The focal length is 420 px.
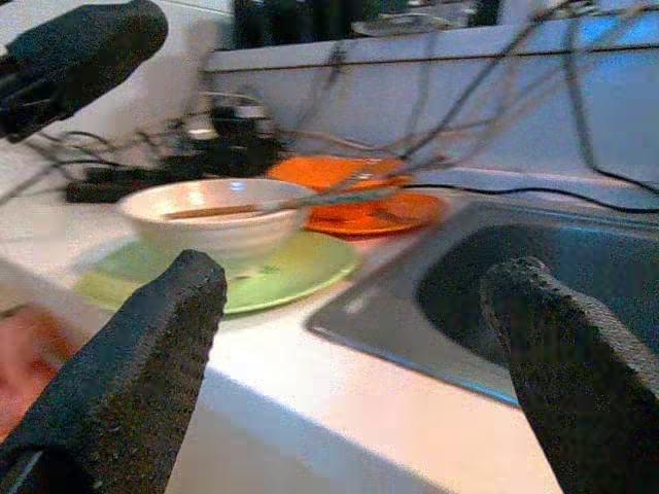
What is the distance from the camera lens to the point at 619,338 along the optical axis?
66 mm

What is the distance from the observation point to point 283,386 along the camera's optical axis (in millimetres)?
234

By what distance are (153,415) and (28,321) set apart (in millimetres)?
467

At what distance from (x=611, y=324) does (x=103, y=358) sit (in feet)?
0.26

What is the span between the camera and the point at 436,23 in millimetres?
579

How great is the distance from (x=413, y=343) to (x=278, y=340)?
8.9 cm

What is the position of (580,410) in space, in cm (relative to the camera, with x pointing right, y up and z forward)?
(4.2, -2.9, 7.0)

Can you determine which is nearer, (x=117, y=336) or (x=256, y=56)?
(x=117, y=336)

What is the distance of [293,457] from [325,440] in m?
0.03

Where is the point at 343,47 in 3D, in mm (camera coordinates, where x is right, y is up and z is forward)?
(23, 319, 682)

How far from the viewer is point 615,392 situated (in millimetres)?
63

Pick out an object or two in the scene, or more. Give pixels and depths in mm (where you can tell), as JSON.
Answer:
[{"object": "green plate", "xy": [279, 272], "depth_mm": 357}, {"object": "long utensil", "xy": [289, 202], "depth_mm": 324}, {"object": "white bowl", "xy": [217, 221]}]

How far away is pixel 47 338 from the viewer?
420 millimetres

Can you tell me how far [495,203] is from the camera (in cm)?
56.7

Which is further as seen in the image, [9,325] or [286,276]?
[9,325]

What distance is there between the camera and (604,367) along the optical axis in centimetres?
6.5

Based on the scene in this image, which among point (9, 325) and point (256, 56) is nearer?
point (9, 325)

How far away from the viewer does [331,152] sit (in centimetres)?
77.3
